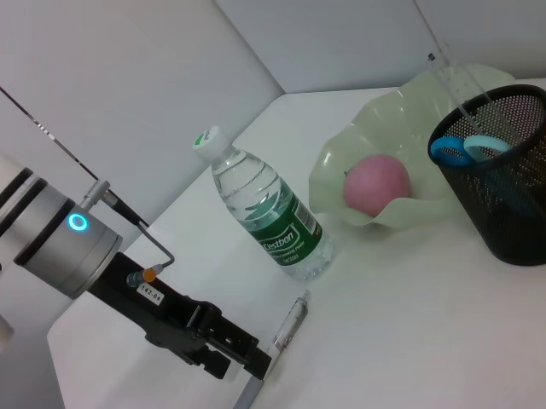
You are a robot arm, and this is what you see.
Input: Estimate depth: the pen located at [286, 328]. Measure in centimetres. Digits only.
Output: 47.8
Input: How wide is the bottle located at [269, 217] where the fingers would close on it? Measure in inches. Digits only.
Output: 2.3
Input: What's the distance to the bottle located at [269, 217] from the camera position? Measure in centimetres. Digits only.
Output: 48.0
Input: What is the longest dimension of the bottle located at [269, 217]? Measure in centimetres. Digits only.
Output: 18.1
